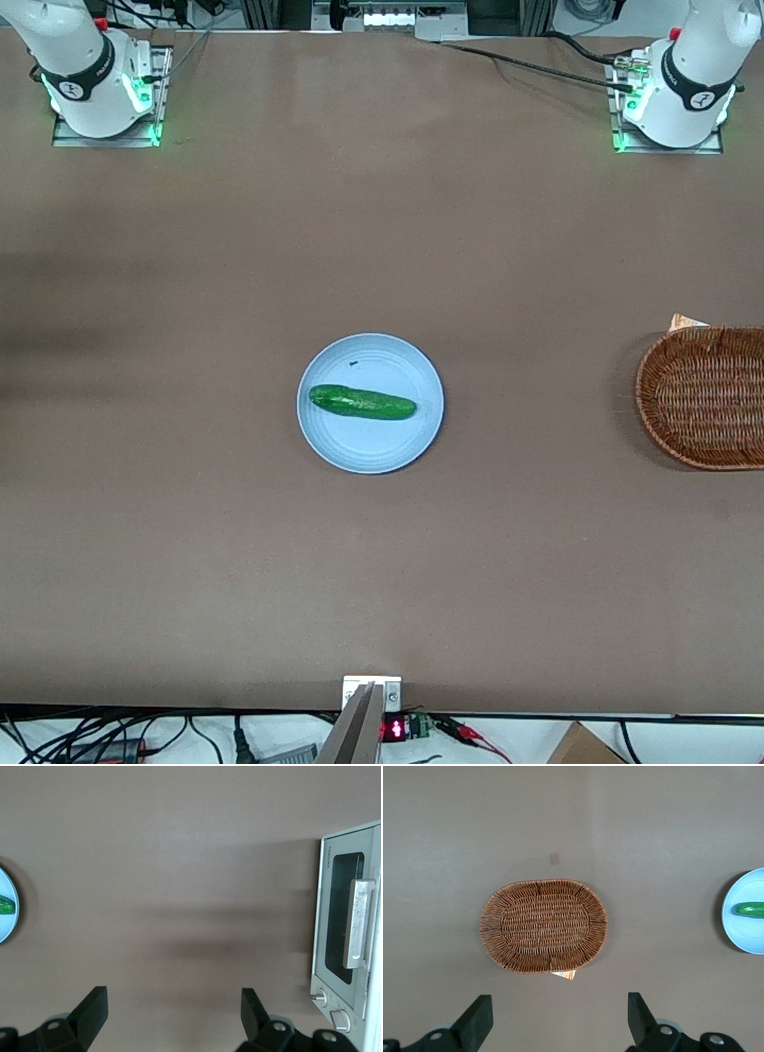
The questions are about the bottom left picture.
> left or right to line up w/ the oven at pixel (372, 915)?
Right.
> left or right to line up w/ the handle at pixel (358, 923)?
Right.
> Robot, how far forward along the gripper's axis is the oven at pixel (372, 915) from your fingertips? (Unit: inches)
~6.8 in.
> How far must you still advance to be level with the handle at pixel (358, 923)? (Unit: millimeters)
~179 mm.
